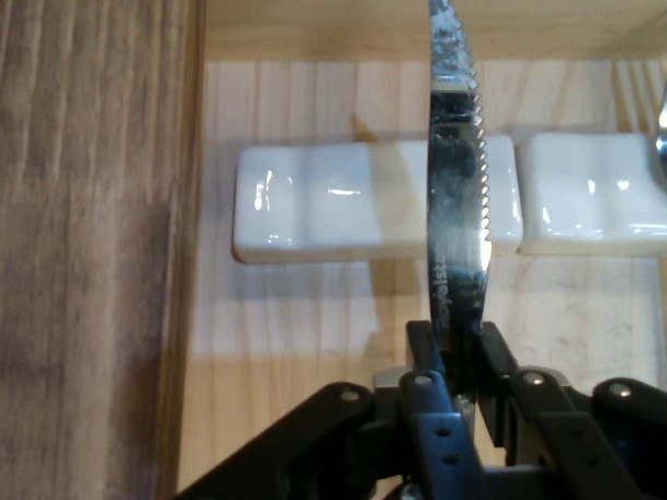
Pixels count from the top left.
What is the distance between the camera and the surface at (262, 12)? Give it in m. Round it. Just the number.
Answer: 0.24
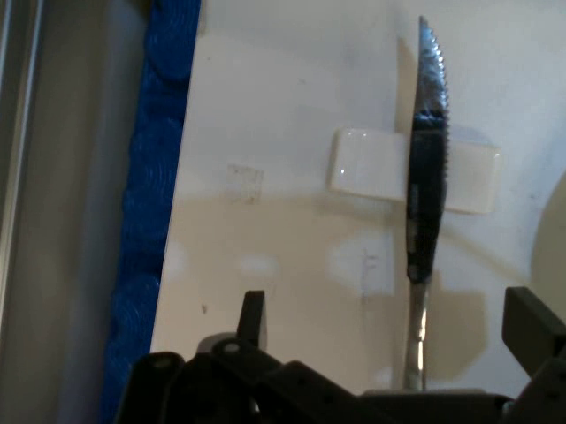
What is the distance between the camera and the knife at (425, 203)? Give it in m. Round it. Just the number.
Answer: 0.24
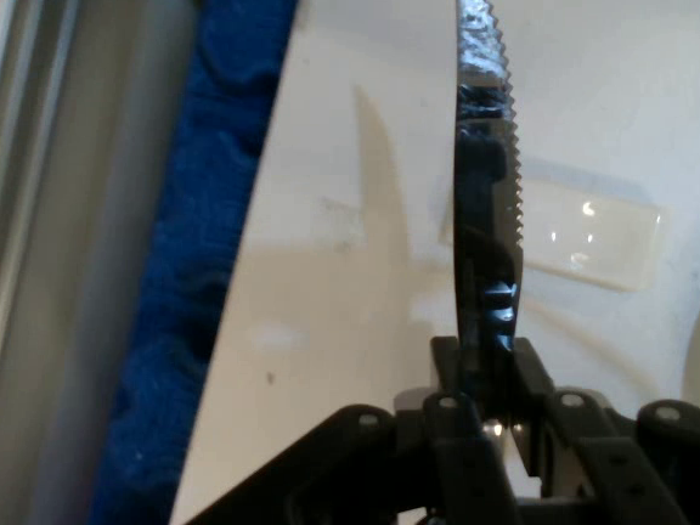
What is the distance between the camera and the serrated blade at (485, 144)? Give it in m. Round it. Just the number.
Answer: 0.17
